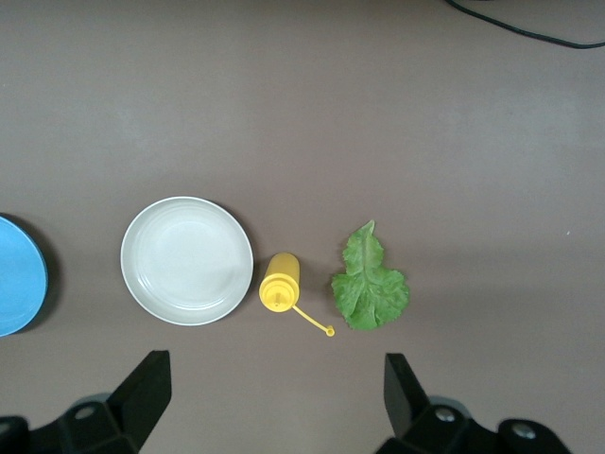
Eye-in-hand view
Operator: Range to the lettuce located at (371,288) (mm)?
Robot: around 568 millimetres
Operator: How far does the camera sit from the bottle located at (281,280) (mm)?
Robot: around 429 millimetres
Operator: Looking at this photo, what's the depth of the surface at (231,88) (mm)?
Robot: around 535 millimetres
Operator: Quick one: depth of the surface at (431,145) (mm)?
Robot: around 549 millimetres
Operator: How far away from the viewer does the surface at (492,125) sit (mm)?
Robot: around 546 millimetres
